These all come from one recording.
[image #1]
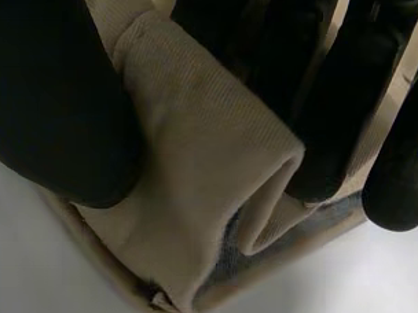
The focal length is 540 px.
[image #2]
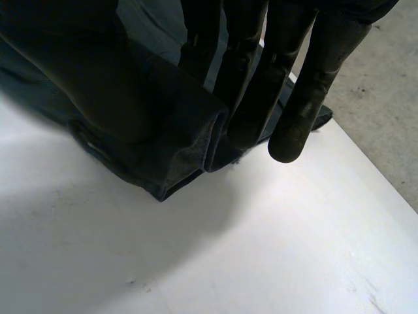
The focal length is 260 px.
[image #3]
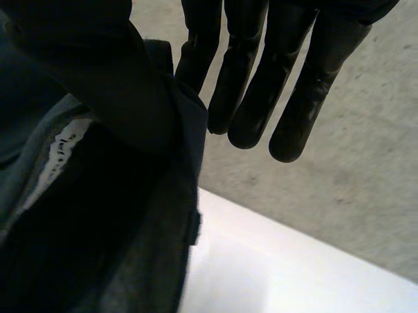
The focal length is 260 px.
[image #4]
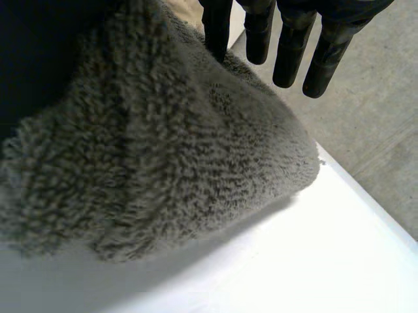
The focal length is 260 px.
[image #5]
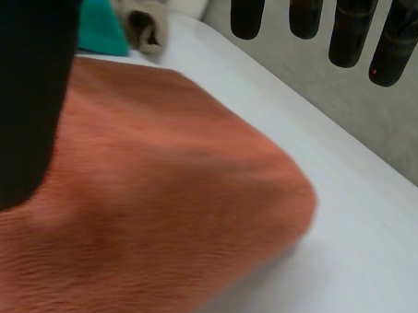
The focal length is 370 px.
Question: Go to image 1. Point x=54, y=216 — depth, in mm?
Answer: 129 mm.

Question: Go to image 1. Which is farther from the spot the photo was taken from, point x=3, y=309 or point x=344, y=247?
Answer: Point x=344, y=247.

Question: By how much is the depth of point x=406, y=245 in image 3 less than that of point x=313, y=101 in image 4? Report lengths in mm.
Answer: 148 mm.

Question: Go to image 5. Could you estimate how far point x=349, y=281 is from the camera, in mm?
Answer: 270 mm.

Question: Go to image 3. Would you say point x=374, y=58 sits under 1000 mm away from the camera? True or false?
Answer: True.

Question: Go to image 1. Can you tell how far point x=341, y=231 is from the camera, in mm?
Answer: 209 mm.

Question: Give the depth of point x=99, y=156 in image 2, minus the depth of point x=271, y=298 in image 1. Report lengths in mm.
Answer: -28 mm.

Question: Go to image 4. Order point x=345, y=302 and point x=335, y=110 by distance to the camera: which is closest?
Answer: Point x=345, y=302.

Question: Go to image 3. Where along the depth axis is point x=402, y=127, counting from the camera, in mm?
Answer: 518 mm.

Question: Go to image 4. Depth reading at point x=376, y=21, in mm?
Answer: 616 mm.

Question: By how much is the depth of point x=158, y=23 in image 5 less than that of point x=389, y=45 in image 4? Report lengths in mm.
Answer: 142 mm.

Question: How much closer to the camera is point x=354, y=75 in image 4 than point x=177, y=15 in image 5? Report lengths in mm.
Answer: 219 mm.

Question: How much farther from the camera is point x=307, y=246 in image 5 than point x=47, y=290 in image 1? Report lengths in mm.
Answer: 172 mm.

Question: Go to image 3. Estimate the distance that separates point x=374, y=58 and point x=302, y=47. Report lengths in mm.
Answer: 142 mm.

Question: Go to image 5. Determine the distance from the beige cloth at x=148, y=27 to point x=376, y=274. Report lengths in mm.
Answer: 369 mm.

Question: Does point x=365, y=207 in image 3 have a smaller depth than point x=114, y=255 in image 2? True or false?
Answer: False.

